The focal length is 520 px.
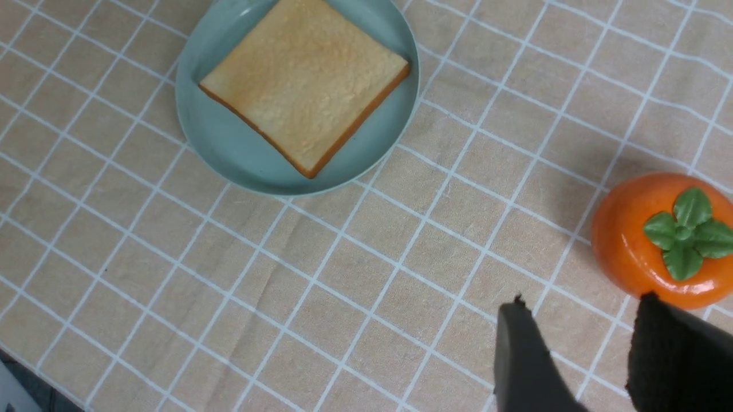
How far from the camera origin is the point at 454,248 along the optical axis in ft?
1.230

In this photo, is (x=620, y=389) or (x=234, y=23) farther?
(x=234, y=23)

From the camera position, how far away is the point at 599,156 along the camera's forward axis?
1.241 ft

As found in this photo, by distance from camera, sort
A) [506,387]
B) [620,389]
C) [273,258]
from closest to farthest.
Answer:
[506,387], [620,389], [273,258]

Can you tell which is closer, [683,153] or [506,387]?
[506,387]

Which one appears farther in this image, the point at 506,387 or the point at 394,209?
the point at 394,209

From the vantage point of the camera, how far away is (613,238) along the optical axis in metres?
0.316

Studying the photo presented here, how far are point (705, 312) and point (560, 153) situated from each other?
0.468 feet

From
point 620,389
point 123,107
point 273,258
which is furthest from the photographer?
point 123,107

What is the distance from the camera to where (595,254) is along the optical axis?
335 mm

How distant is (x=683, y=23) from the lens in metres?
0.395

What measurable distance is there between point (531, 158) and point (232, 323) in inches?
9.88

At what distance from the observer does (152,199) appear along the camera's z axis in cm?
41.1

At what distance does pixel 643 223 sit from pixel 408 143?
171 mm

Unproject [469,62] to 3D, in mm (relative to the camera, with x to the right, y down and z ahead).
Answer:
(72, -120, 406)

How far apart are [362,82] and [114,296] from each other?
9.70 inches

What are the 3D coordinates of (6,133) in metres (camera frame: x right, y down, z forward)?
(-0.315, -0.070, 0.441)

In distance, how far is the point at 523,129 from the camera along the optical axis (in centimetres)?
38.9

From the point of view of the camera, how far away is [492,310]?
36.2 centimetres

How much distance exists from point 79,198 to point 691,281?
43.9 cm

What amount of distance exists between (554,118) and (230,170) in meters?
0.248

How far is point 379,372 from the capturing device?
1.184ft

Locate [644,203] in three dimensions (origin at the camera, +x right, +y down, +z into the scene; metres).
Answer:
(0.158, -0.007, 0.310)
